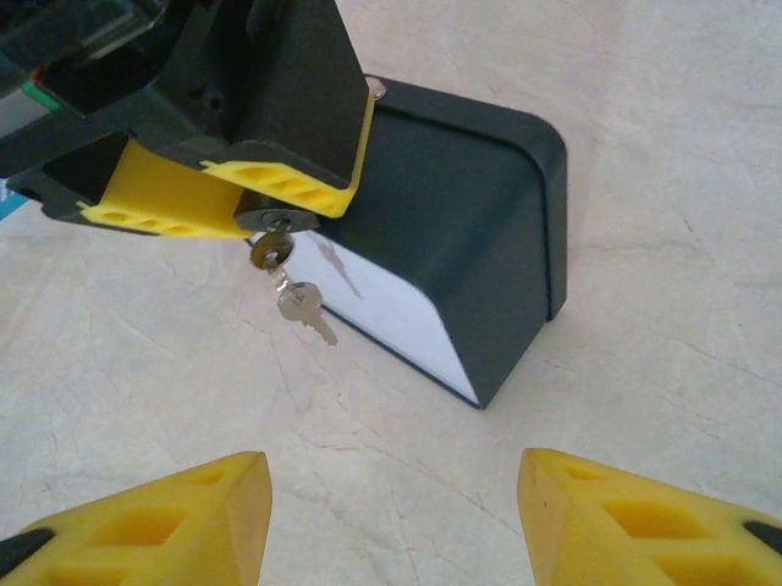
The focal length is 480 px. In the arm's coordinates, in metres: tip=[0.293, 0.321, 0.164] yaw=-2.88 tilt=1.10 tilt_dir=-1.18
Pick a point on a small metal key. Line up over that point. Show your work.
Small metal key: at (297, 302)
Spot straight below the gripper: (477, 566)
Error right in the picture ≈ -0.043 m
Error up in the picture ≈ 0.073 m
Picture right, in the arm's axes = (cos(yaw), sin(yaw)) = (cos(-2.88), sin(-2.88)) = (-0.966, -0.259)
Picture up, in the arm's axes = (-sin(yaw), cos(yaw)) = (0.259, -0.966)
Move = error right × picture right + error up × picture up = -0.043 × (-0.966, -0.259) + 0.073 × (0.259, -0.966) = (0.060, -0.059) m
Target = tip + move = (0.293, 0.321) + (0.060, -0.059) = (0.353, 0.262) m
Length of the move = √(0.060² + (-0.059)²) = 0.084 m
Lined up to begin with (within 0.02 m)? 0.084 ≥ 0.02, so no
